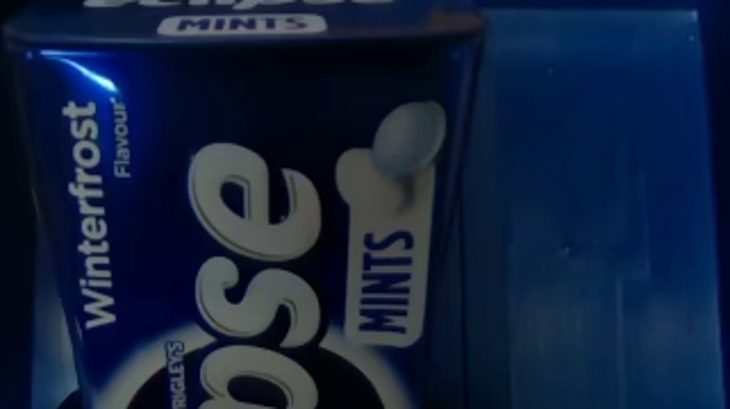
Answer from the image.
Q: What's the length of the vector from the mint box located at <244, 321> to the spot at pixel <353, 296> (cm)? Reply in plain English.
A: The Euclidean distance from the mint box located at <244, 321> to the spot at pixel <353, 296> measures 1.0 centimeters.
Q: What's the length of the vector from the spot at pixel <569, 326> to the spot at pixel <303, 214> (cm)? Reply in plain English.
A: The Euclidean distance from the spot at pixel <569, 326> to the spot at pixel <303, 214> measures 15.8 centimeters.
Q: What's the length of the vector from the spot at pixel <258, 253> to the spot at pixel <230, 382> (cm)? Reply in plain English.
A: The Euclidean distance from the spot at pixel <258, 253> to the spot at pixel <230, 382> measures 1.3 centimeters.
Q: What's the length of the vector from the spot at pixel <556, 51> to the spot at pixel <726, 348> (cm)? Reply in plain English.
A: The Euclidean distance from the spot at pixel <556, 51> to the spot at pixel <726, 348> measures 9.0 centimeters.
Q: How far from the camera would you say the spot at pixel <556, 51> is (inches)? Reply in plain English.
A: The depth of the spot at pixel <556, 51> is 8.4 inches.
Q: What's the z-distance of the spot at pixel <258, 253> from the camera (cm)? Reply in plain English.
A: Relative to the camera, the spot at pixel <258, 253> sits at a depth of 6.4 centimeters.
